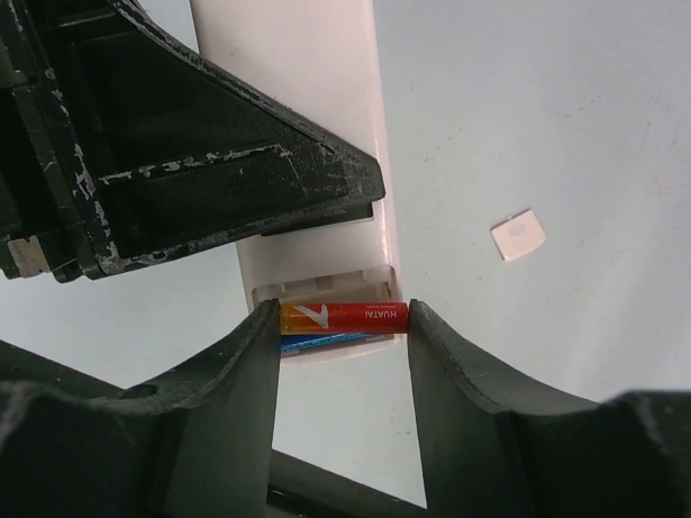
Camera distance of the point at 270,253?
Maybe 14.4 cm.
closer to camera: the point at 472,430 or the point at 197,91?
I'd say the point at 472,430.
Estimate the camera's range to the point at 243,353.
Close to 9.8 cm.
